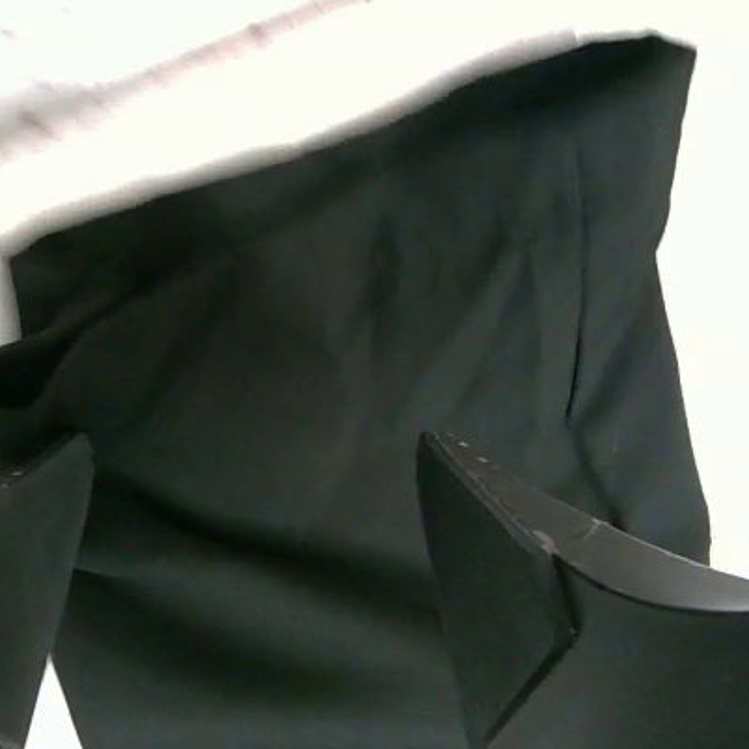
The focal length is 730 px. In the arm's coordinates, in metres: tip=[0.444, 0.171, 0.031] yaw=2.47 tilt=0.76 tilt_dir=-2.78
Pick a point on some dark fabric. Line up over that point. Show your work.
Dark fabric: at (254, 338)
Going straight down, the gripper lands at: (225, 418)
Gap right in the picture ≈ 0.008 m
Gap up in the picture ≈ 0.018 m
Picture right, in the arm's axes = (cos(yaw), sin(yaw)) = (cos(2.47), sin(2.47)) = (-0.783, 0.622)
Picture up, in the arm's axes = (-sin(yaw), cos(yaw)) = (-0.622, -0.783)
Move = gap right × picture right + gap up × picture up = 0.008 × (-0.783, 0.622) + 0.018 × (-0.622, -0.783) = (-0.017, -0.009) m
New position = tip + move = (0.444, 0.171) + (-0.017, -0.009) = (0.427, 0.162) m
Distance to move = √((-0.017)² + (-0.009)²) = 0.019 m
Lined up already (within 0.02 m)? 0.019 < 0.02, so yes
